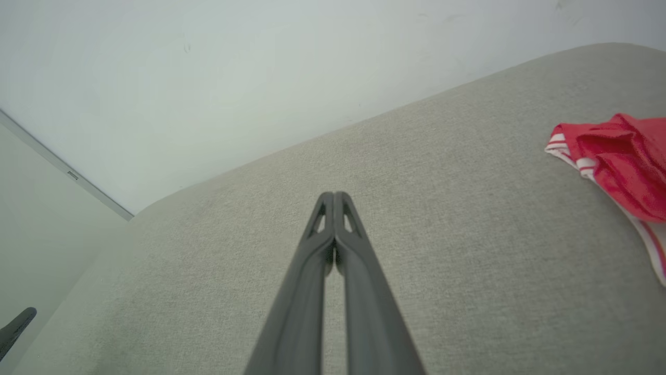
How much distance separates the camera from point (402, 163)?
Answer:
Roughly 31.5 cm.
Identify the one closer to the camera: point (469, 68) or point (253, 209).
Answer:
Pretty sure it's point (253, 209).
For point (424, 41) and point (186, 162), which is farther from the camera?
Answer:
It's point (186, 162).
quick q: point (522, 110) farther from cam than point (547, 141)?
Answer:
Yes.
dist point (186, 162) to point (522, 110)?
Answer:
It comes to 84.8 cm.
